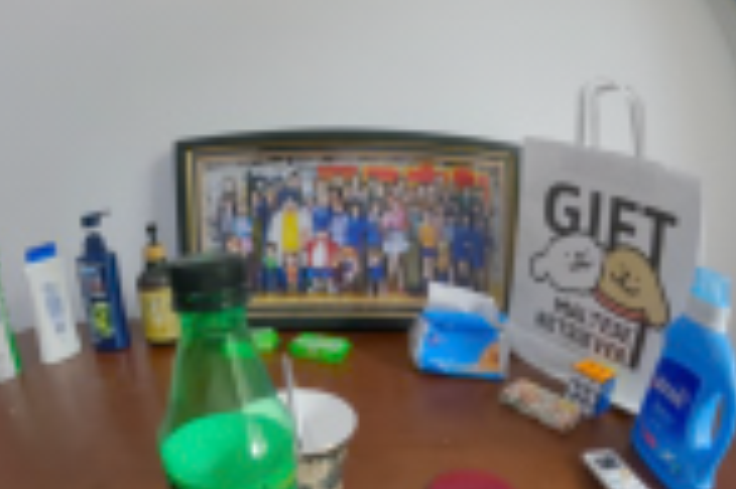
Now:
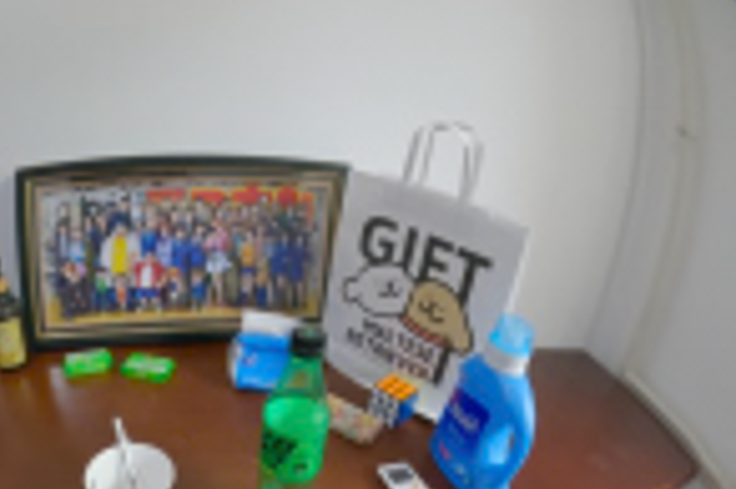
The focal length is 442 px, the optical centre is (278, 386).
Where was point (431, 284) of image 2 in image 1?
[621, 251]
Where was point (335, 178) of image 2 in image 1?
[508, 159]
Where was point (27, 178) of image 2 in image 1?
[188, 149]
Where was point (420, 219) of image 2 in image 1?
[601, 181]
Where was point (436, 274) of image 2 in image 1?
[625, 239]
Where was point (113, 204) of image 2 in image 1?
[281, 179]
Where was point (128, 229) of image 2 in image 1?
[298, 204]
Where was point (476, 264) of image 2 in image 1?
[663, 223]
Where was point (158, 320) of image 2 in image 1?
[332, 303]
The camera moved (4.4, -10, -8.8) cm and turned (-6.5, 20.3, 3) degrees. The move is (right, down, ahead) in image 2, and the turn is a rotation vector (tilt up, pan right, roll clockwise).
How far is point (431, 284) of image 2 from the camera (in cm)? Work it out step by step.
Same point in image 1: (621, 251)
Lens distortion: too large to triangulate
Depth by eye ≈ 61.7 cm
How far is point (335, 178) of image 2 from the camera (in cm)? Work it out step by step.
Same point in image 1: (508, 159)
Lens distortion: too large to triangulate
Depth by eye ≈ 75.9 cm
